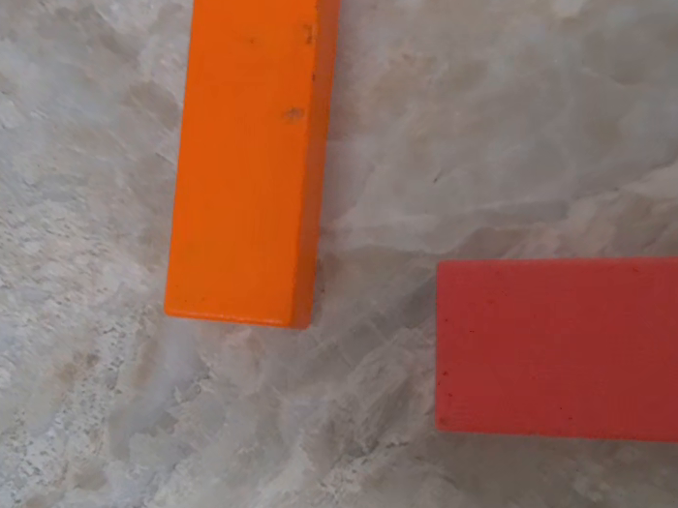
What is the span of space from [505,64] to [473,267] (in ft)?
0.149

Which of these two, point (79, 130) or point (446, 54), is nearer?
point (446, 54)

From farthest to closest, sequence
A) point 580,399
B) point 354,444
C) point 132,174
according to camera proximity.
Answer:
point 132,174, point 354,444, point 580,399

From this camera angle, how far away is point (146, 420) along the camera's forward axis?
6.02 inches

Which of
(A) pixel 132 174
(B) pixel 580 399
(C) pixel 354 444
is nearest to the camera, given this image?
(B) pixel 580 399

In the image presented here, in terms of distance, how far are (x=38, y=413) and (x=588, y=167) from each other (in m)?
0.140

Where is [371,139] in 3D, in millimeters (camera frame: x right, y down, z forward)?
(7, -23, 148)

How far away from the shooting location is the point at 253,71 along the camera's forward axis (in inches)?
5.56

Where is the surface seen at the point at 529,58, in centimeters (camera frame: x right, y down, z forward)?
(4.0, -3.8, 14.1)

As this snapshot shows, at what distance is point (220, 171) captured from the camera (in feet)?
0.460

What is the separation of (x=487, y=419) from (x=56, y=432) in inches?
4.18

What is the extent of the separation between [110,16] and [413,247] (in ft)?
0.315

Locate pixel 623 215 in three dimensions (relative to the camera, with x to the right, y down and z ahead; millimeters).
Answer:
(57, -7, 132)

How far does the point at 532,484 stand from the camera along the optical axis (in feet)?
0.425

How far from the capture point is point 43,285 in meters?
0.165

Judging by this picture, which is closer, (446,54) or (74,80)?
(446,54)

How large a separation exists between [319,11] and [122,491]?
111 mm

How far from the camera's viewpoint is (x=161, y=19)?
0.165 m

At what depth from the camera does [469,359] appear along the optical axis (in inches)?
4.77

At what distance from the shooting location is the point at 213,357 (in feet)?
0.494

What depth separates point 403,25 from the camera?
5.87 inches

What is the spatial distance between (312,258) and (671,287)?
70 millimetres

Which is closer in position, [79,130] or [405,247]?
[405,247]
